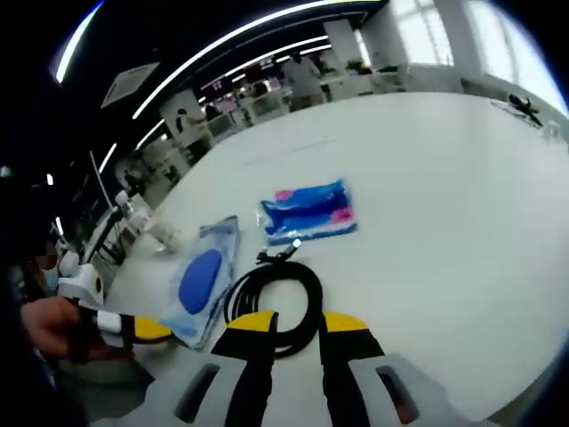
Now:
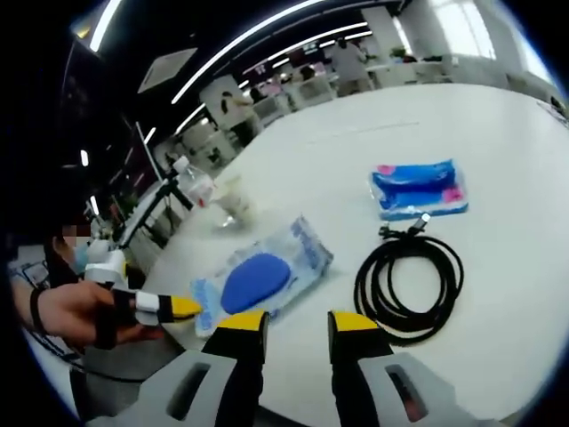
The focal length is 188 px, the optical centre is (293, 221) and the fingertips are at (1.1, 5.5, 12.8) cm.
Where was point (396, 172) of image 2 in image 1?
[293, 196]
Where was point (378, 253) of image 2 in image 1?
[249, 278]
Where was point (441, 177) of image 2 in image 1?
[328, 199]
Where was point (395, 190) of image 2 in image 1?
[283, 216]
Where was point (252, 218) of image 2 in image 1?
[179, 244]
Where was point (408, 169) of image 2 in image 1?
[303, 192]
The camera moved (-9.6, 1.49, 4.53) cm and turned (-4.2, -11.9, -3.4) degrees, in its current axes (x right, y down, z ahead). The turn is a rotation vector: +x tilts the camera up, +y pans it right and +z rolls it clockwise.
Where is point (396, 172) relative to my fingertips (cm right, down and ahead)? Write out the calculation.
Match in image 1: (293, 196)
Lens distortion: too large to triangulate
Depth by eye ≈ 26.0 cm
Right of the camera ≈ 16.3 cm
Down from the camera ≈ -7.9 cm
From the fingertips = (right, down, depth) − fingertips = (16.3, -7.9, 26.0) − (1.1, 5.5, 12.8) = (15.2, -13.4, 13.2) cm
Would the fingertips close on that exact spot? no
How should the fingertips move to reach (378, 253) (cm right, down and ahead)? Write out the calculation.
Match in image 1: (249, 278)
Lens distortion: too large to triangulate
Depth by eye ≈ 18.7 cm
Right of the camera ≈ 9.2 cm
Down from the camera ≈ 3.5 cm
From the fingertips = (right, down, depth) − fingertips = (9.2, 3.5, 18.7) − (1.1, 5.5, 12.8) = (8.1, -2.0, 5.9) cm
Would the fingertips close on that exact spot? no
